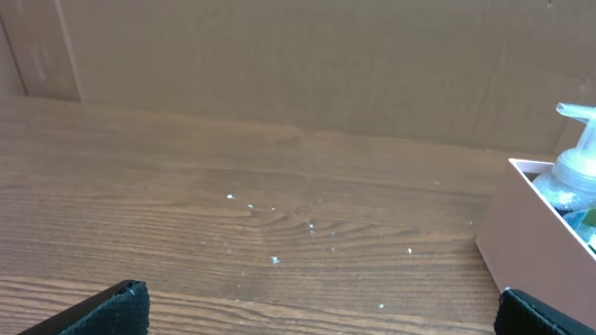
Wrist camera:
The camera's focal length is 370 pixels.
* **nearer the camera, point column 232, row 108 or point column 459, row 166:** point column 459, row 166
* **point column 71, row 207 depth value:** 397 mm
* **range point column 310, row 153 to point column 459, row 166:** 225 mm
